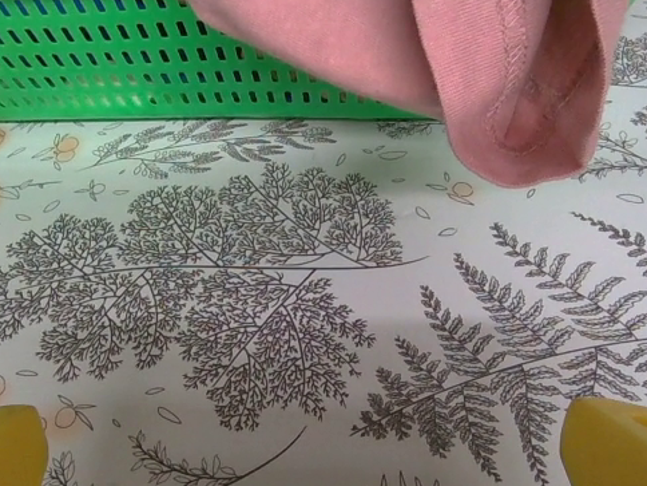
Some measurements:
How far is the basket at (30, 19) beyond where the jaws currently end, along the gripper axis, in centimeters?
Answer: 12.1 cm in the pointing direction.
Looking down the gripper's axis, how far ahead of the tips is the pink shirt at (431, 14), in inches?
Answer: Around 2.2 in to go.
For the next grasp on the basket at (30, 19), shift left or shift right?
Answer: From what I can see, left.
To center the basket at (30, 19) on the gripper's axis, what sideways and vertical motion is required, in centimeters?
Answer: Go 9.2 cm left and 6.1 cm up.
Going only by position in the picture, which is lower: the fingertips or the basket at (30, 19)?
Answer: In the picture, the fingertips appear lower than the basket at (30, 19).
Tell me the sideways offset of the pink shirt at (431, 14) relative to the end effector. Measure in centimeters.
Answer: My estimate is 2.9 cm right.
